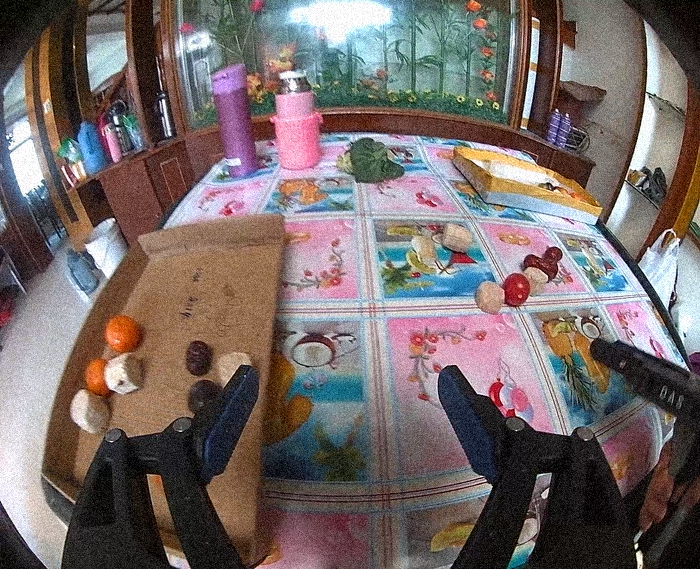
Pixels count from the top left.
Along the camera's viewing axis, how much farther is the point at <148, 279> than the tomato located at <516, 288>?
4.4 cm.
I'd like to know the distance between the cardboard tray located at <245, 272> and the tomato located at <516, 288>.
Approximately 26.2 cm.
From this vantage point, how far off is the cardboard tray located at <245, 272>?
Somewhere near 25.7 cm.
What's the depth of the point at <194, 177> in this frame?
Looks like 122.1 cm.
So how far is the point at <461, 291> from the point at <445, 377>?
Estimated: 15.7 cm.
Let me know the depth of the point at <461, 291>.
Approximately 24.2 cm.
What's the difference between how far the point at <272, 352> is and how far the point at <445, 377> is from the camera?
9.3 cm.
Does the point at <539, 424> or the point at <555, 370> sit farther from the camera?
Farther: the point at <555, 370>
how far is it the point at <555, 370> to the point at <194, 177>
approx 164.4 cm
